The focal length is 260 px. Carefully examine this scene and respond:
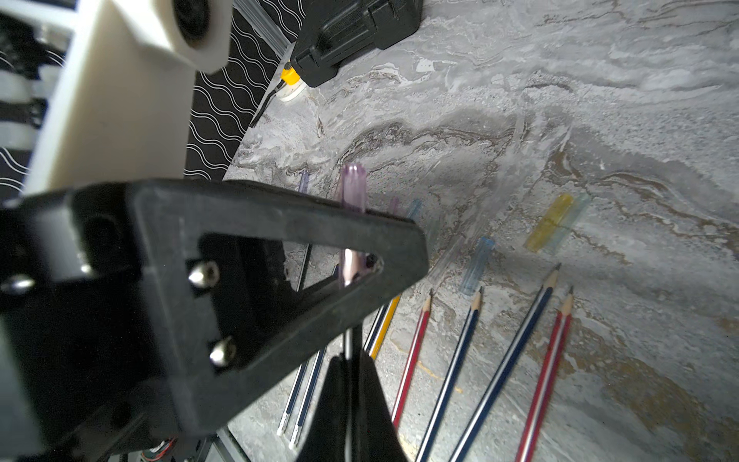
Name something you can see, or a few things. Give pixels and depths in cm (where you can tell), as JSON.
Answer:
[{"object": "held pencil", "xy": [349, 340], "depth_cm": 9.0}, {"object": "purple cap", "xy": [353, 184]}]

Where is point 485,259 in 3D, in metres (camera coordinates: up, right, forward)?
(-0.026, 0.107, 0.215)

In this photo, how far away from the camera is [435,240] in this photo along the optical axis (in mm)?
248

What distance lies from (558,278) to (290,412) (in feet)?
0.882

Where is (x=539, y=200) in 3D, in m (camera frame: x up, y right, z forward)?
(0.020, 0.148, 0.209)

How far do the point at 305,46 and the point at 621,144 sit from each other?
46.1 centimetres

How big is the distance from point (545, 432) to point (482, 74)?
311mm

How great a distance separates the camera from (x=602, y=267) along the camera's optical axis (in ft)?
0.564

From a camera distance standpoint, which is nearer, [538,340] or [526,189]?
[538,340]

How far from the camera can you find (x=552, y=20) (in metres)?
0.268

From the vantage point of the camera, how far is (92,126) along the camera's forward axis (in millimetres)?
70

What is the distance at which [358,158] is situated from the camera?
0.359 meters

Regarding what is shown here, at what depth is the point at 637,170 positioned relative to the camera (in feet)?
0.595

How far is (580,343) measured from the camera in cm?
16.4

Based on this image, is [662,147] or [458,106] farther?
[458,106]

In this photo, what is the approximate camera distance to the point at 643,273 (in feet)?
0.525

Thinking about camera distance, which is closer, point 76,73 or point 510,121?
point 76,73

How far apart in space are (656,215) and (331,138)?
366 mm
